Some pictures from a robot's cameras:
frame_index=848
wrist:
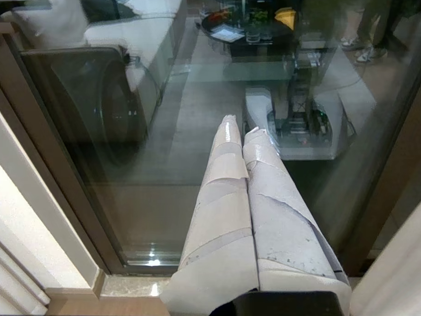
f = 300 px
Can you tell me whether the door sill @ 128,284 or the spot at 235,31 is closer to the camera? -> the spot at 235,31
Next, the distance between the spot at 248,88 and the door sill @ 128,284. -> Somewhere around 103.9 centimetres.
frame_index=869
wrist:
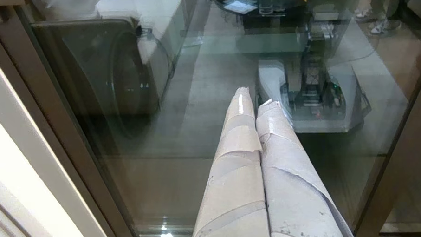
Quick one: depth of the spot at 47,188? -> Roughly 89.5 centimetres.
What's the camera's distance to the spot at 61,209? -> The spot at 61,209 sits about 96.4 centimetres away.
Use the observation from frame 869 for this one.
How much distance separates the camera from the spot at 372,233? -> The camera is 109.4 centimetres from the spot at 372,233.
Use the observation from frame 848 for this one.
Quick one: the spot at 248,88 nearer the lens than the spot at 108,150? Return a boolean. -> True
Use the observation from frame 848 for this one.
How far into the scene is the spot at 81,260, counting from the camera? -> 114.1 centimetres.
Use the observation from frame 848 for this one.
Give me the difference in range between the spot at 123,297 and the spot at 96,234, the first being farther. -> Roughly 16.9 centimetres.
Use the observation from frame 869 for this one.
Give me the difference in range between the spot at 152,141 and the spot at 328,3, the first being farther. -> The gap is 31.2 centimetres.
